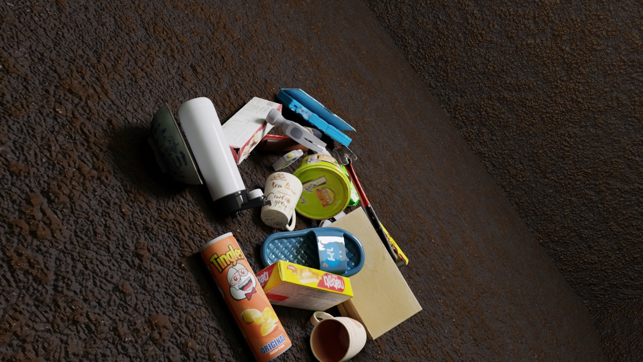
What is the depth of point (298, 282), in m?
0.840
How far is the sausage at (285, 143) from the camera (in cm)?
111.6
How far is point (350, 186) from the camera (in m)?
1.206
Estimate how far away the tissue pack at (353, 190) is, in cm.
128.3
